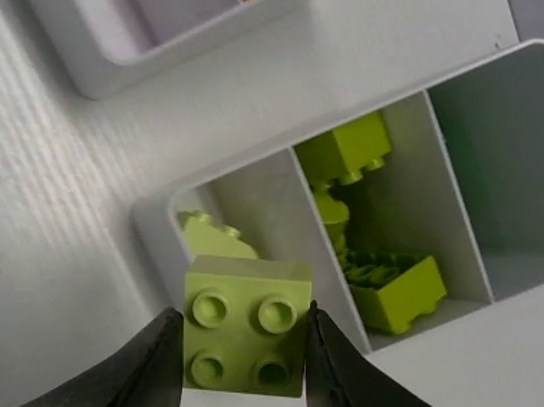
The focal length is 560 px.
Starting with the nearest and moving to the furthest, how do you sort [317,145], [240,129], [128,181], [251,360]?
[251,360], [317,145], [128,181], [240,129]

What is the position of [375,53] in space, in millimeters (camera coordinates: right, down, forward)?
(62, -89, 347)

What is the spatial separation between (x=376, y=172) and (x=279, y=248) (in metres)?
0.056

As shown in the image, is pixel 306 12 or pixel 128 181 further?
pixel 306 12

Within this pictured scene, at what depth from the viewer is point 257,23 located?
296mm

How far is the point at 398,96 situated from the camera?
0.216 m

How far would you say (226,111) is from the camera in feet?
0.993

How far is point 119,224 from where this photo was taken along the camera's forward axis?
0.275 metres

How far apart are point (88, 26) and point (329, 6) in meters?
0.170

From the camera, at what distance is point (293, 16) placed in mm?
323

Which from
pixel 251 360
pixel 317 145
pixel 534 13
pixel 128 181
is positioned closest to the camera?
pixel 251 360

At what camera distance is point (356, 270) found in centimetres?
26.3

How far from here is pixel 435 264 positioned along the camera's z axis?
245 mm

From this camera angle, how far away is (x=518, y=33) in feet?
1.325

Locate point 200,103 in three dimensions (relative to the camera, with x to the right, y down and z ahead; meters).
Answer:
(-0.037, -0.051, 0.296)

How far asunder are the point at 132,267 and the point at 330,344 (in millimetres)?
183

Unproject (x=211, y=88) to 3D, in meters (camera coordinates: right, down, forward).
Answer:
(-0.031, -0.060, 0.300)

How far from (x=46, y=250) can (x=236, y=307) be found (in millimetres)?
155

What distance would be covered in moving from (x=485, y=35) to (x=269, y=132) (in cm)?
17.9

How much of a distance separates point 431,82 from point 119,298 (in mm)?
173

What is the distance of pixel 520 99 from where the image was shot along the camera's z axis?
23.6cm

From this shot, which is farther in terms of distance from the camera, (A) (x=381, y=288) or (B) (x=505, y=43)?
(B) (x=505, y=43)
